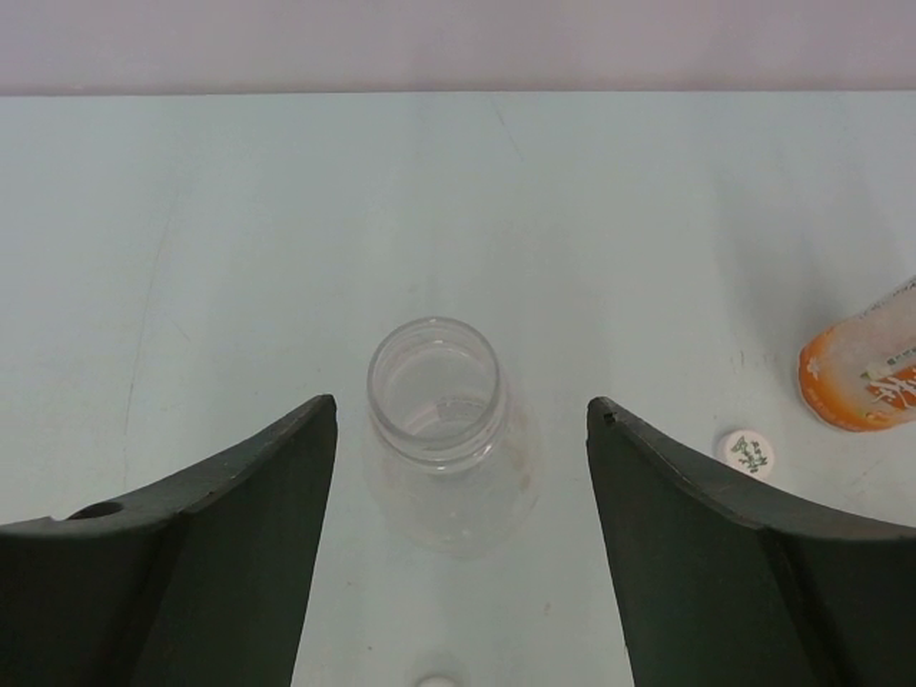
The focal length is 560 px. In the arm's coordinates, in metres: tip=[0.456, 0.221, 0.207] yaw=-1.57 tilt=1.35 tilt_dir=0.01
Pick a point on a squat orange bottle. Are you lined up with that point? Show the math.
Squat orange bottle: at (856, 368)
Spot straight below the gripper: (476, 522)
Gap right in the image ≈ 0.202 m
Gap up in the image ≈ 0.068 m
Image right, in the arm's axes = (cos(yaw), sin(yaw)) = (cos(-1.57), sin(-1.57)) = (0.001, -1.000)
Image up, in the arm's axes = (-sin(yaw), cos(yaw)) = (1.000, 0.001)
Move = gap right × image right + gap up × image up = 0.202 × (0.001, -1.000) + 0.068 × (1.000, 0.001) = (0.068, -0.202) m
Goal = tip + move = (0.456, 0.221) + (0.068, -0.202) = (0.524, 0.019) m
Distance to move = √(0.068² + (-0.202)²) = 0.213 m
Lined up (within 0.02 m)? 0.213 ≥ 0.02, so no
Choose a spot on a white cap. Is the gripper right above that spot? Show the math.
White cap: at (746, 450)
Spot straight below the gripper: (476, 522)
Gap right in the image ≈ 0.157 m
Gap up in the image ≈ 0.038 m
Image right, in the arm's axes = (cos(yaw), sin(yaw)) = (cos(-1.57), sin(-1.57)) = (0.001, -1.000)
Image up, in the arm's axes = (-sin(yaw), cos(yaw)) = (1.000, 0.001)
Move = gap right × image right + gap up × image up = 0.157 × (0.001, -1.000) + 0.038 × (1.000, 0.001) = (0.038, -0.157) m
Goal = tip + move = (0.456, 0.221) + (0.038, -0.157) = (0.494, 0.064) m
Distance to move = √(0.038² + (-0.157)²) = 0.162 m
Lined up (within 0.02 m)? 0.162 ≥ 0.02, so no
